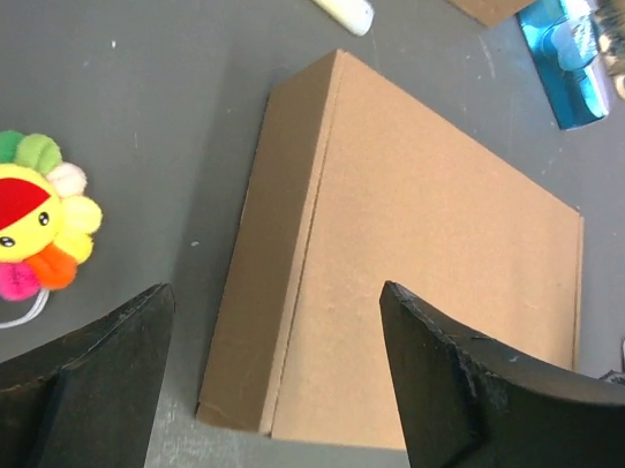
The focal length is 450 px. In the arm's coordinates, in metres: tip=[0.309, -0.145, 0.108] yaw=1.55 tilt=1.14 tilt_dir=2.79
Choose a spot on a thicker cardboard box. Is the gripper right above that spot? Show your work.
Thicker cardboard box: pixel (373, 193)
Going straight down, the gripper lands at: (170, 300)
Offset right in the image ≈ 0.076 m
Offset up in the image ≈ 0.052 m
Image right, in the arm's axes = (cos(yaw), sin(yaw)) = (cos(1.55), sin(1.55)) = (0.021, 1.000)
Image up, in the arm's axes = (-sin(yaw), cos(yaw)) = (-1.000, 0.021)
Move = offset right × image right + offset up × image up = 0.076 × (0.021, 1.000) + 0.052 × (-1.000, 0.021) = (-0.050, 0.077) m
Goal = tip + move = (0.309, -0.145) + (-0.050, 0.077) = (0.259, -0.068) m
Length of the move = √((-0.050)² + 0.077²) = 0.092 m
Lined up (within 0.02 m)? 0.092 ≥ 0.02, so no
